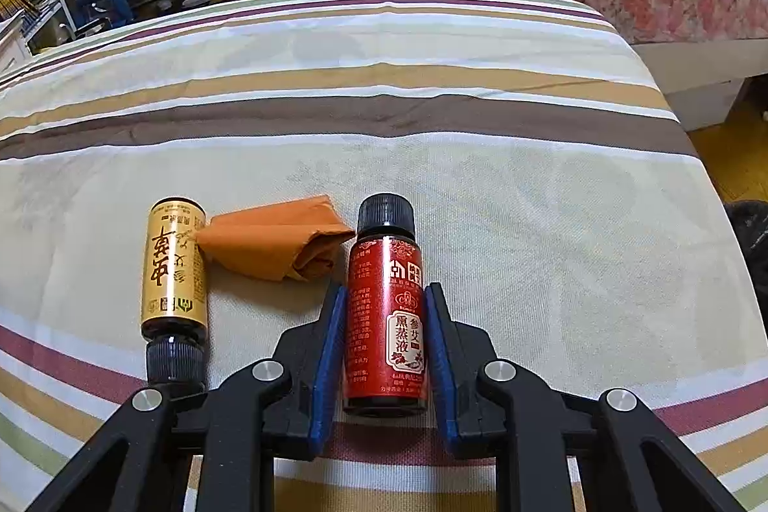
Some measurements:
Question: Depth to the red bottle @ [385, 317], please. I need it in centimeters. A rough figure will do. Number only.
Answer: 11

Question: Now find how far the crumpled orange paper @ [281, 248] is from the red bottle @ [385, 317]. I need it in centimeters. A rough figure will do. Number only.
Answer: 4

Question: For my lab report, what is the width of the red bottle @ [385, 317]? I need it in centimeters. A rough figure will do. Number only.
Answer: 2

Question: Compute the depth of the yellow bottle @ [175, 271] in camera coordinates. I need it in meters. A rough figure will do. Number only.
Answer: 0.12

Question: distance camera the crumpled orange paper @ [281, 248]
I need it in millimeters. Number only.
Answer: 121

